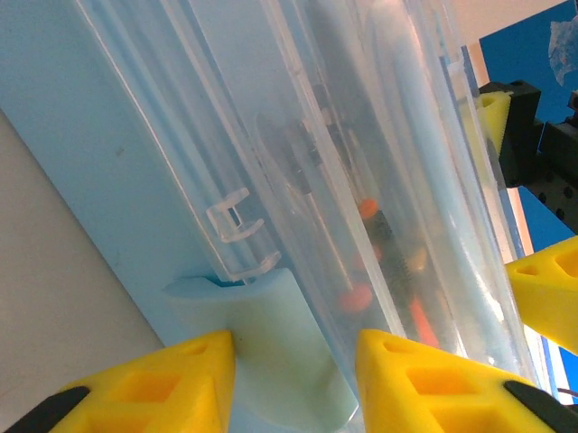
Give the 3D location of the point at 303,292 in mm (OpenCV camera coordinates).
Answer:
(4, 21, 96)

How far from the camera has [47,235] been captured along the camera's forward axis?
0.398 feet

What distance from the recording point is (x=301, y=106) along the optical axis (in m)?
0.09

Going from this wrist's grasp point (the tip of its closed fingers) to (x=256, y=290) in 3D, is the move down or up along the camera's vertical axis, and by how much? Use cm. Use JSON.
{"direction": "up", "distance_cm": 1.7}

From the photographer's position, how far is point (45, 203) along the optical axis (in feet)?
0.40

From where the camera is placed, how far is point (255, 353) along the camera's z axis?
0.09 m

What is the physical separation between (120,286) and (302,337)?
0.279ft

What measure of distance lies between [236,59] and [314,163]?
3.2 centimetres

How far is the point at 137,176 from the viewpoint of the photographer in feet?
0.33

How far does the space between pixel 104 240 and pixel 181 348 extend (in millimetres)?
67

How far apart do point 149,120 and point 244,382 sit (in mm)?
71

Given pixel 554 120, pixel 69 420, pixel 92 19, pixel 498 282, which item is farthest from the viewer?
pixel 554 120

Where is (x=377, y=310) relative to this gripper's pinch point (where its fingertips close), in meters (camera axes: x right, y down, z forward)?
(0.023, -0.009, 0.005)

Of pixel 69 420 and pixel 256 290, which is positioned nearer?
pixel 69 420

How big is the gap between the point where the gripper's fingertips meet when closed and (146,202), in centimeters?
5.9

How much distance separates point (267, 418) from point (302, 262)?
0.146ft

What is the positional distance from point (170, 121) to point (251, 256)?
0.04 meters

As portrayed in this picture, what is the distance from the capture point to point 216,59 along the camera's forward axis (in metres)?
0.08

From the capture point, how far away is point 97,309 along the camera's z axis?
13.0cm

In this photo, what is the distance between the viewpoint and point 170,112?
8.3 centimetres

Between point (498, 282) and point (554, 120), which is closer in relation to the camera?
point (498, 282)

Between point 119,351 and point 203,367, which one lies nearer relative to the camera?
point 203,367

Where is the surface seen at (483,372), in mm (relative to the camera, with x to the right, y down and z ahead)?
(37, 30, 67)

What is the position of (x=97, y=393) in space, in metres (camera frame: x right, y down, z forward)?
(-0.034, 0.031, 0.062)

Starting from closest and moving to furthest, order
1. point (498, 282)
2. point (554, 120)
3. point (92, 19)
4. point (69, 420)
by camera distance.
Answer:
point (69, 420)
point (92, 19)
point (498, 282)
point (554, 120)

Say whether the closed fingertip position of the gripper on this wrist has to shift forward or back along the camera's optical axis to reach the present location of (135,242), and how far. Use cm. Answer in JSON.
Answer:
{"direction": "forward", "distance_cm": 2.4}

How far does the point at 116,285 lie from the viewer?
13.7 cm
